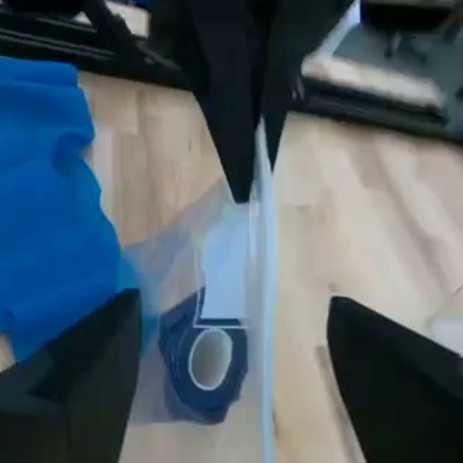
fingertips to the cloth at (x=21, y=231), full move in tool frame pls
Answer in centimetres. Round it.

14 to the left, 6 down, 22 forward

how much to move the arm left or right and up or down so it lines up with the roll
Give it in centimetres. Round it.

1 to the left, 4 down

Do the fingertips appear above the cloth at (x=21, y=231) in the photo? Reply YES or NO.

NO.

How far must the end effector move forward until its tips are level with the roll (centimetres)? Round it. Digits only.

5

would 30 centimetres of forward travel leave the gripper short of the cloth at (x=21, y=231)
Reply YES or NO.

NO.

